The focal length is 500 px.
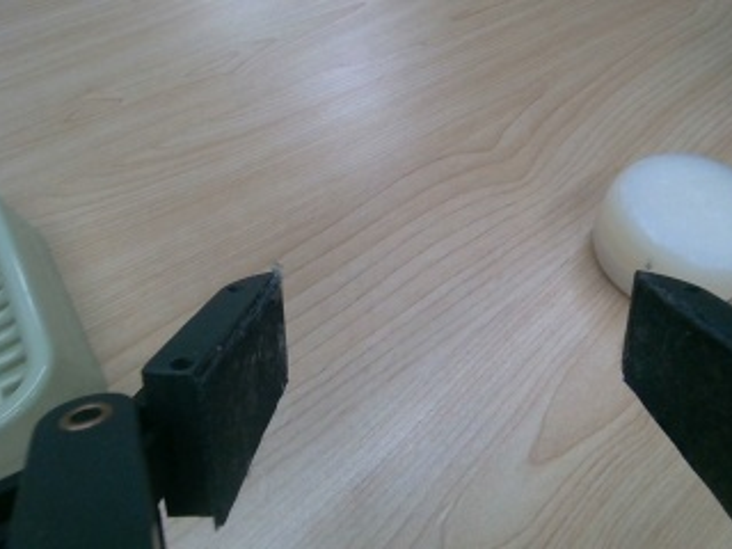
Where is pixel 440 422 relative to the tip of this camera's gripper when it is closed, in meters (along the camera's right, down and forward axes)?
(0.009, 0.046, 0.066)

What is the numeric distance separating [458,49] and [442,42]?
1.2 cm

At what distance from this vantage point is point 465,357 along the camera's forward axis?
192mm

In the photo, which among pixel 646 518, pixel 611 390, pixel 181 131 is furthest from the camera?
pixel 181 131

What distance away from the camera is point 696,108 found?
0.269 meters

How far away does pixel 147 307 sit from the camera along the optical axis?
8.36 inches

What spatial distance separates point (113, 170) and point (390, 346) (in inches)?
6.71

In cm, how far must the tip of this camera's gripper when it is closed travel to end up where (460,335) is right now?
8.9

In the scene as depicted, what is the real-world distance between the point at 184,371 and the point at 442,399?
131mm

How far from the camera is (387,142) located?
0.262 meters

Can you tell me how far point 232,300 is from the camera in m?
0.088

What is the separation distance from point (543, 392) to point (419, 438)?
50 mm

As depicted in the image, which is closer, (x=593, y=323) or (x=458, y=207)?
(x=593, y=323)

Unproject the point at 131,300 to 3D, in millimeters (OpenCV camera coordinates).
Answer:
(-98, 11, 215)

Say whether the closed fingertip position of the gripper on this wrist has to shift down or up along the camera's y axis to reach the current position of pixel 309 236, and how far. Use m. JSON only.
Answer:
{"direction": "up", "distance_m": 0.025}

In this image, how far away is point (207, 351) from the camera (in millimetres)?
72

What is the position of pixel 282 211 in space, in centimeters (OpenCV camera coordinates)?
(-3.9, -3.0, 23.8)

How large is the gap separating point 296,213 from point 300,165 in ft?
0.104

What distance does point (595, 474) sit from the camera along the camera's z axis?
0.164 metres

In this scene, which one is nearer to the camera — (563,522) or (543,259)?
(563,522)

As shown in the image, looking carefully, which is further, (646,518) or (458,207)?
(458,207)

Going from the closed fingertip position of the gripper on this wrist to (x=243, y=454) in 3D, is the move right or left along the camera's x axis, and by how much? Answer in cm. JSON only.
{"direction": "left", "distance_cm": 3.7}

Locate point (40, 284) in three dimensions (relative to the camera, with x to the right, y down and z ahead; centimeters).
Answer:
(-12.0, 0.4, 19.1)

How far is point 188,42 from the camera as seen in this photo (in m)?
0.321

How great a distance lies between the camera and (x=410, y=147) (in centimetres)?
25.9

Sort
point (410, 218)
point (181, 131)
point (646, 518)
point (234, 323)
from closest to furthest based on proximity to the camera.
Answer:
point (234, 323)
point (646, 518)
point (410, 218)
point (181, 131)

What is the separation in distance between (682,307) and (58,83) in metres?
0.342
